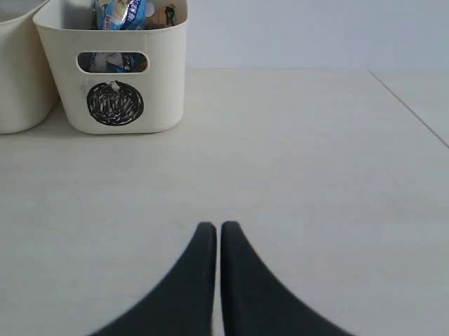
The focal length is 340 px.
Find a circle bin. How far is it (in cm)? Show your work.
Position in the image: (150, 94)
Endpoints: (51, 67), (184, 67)
Size in the image = 184 − 51 = 133 px
Actual size ≈ 15.6 cm
Depth = focal length × actual size ÷ size in the image = 340 × 15.6 ÷ 133 = 39.9 cm
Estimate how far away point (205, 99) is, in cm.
55.9
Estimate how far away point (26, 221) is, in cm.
33.9
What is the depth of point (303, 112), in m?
0.54
